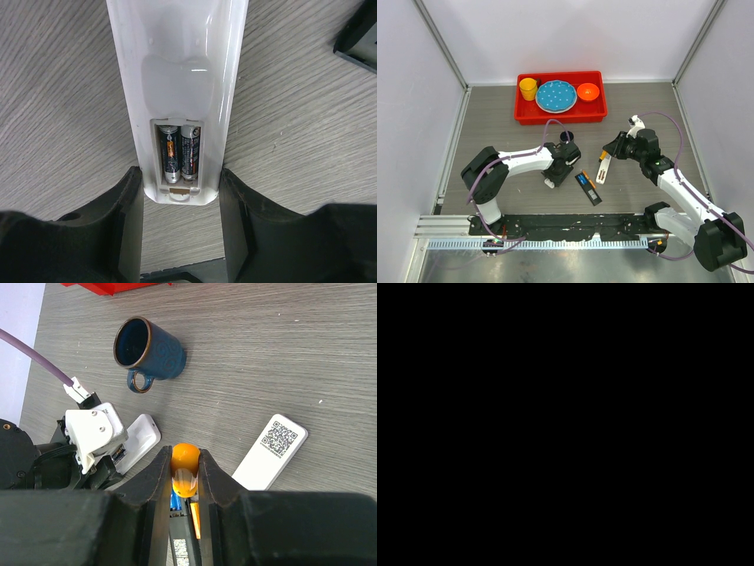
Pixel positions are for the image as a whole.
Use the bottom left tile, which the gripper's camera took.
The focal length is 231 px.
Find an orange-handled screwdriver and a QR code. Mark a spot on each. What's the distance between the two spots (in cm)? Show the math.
Orange-handled screwdriver: pixel (185, 474), depth ≈ 12.8 cm
QR code: pixel (280, 438), depth ≈ 22.2 cm
Gap across the image ≈ 9.1 cm
Depth gap = 22.2 - 12.8 = 9.4 cm
Total distance = sqrt(gap across the image^2 + depth gap^2) = sqrt(9.1^2 + 9.4^2) = 13.1 cm
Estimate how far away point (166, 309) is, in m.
0.352
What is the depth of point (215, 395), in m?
0.292
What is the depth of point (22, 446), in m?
0.179
